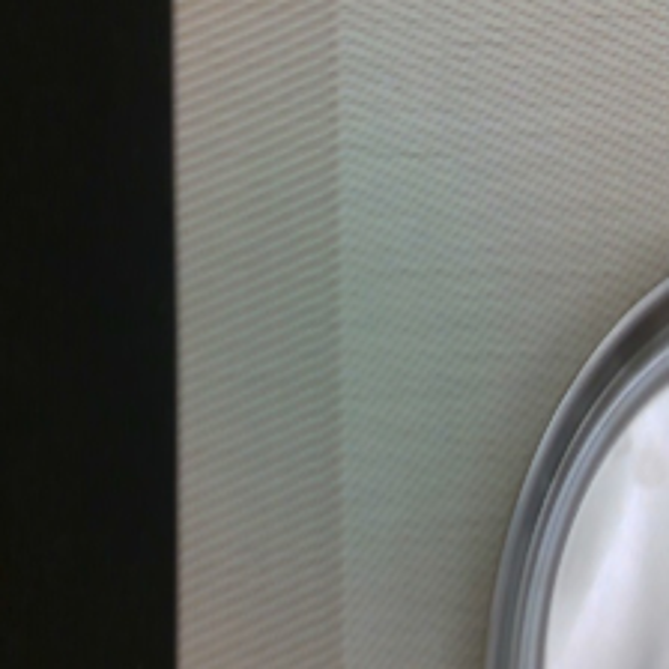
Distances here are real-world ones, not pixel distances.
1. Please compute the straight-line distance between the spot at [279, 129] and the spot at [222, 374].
4.5 centimetres
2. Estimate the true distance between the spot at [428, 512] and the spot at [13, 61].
13.1 centimetres
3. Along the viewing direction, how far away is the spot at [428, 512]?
19.0 centimetres
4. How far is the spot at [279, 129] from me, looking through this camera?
19.1 centimetres
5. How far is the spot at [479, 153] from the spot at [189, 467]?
9.3 centimetres
